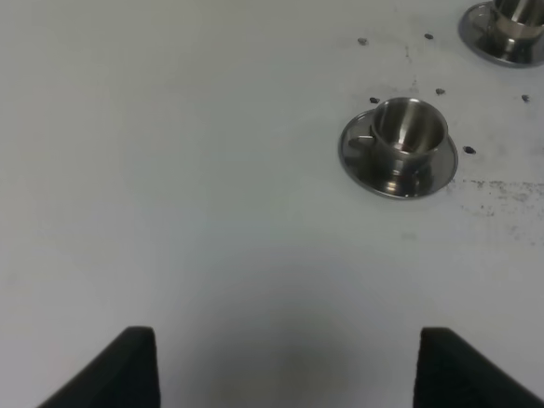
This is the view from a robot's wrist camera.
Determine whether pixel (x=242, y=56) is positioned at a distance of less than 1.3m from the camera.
Yes
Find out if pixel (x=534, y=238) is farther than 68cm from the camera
No
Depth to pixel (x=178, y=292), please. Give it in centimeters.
Approx. 38.5cm
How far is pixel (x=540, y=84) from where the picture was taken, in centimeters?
Approx. 51.4cm
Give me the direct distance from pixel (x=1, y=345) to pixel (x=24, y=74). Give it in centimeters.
Approx. 24.5cm
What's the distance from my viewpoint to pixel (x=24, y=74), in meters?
Approx. 0.494m
